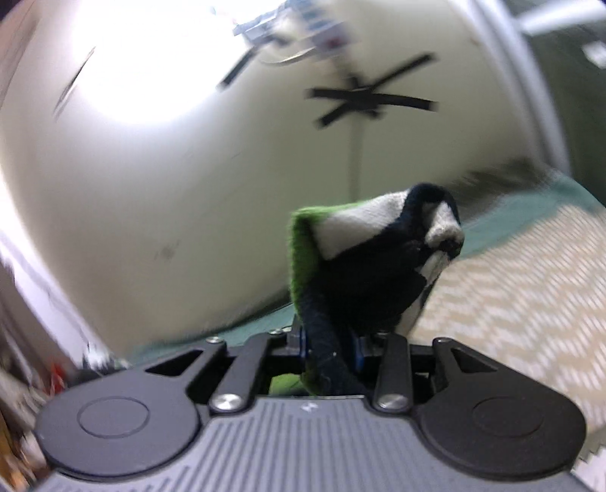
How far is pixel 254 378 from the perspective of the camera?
2.63 inches

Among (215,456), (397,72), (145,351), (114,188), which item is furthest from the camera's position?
(145,351)

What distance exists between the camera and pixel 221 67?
1.282ft

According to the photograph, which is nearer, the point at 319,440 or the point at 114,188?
the point at 319,440

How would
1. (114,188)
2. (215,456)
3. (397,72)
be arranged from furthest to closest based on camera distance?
1. (114,188)
2. (397,72)
3. (215,456)

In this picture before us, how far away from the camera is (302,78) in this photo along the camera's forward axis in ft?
1.292

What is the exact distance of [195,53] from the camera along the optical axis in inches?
14.94

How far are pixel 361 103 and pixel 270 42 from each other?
0.184m

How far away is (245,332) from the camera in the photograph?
0.546 metres

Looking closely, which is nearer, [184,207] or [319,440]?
[319,440]

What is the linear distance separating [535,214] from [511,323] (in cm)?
18.9

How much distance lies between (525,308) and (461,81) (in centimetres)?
37.5

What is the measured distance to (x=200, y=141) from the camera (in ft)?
1.481

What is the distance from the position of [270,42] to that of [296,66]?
6.4 centimetres

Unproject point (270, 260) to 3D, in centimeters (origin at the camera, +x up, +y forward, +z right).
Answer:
(-1.3, 54.2, -8.1)

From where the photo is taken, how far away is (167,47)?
0.372 metres

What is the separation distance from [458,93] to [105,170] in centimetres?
71.6

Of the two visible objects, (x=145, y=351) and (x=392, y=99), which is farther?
(x=145, y=351)

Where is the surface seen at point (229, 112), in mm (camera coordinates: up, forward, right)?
(241, 426, -141)

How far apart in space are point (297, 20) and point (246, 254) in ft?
1.398

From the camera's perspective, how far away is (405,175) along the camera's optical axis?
1.472 ft

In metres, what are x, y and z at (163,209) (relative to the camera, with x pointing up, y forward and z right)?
(0.090, 0.514, -0.301)

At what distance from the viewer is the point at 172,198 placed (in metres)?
0.503
